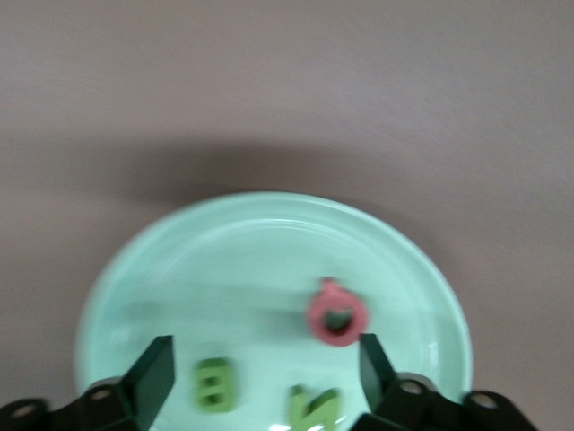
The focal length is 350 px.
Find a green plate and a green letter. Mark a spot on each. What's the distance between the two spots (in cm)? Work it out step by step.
Green plate: at (224, 274), depth ≈ 18.6 cm
Green letter: at (306, 415), depth ≈ 19.9 cm
Offset in the image plane ≈ 9.5 cm
Depth offset = 19.9 − 18.6 = 1.3 cm
Total distance = √(offset in the image plane² + depth offset²) = √(9.5² + 1.3²) = 9.6 cm
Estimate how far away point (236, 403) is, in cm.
19.9
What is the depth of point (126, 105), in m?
0.173
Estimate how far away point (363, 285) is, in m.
0.185
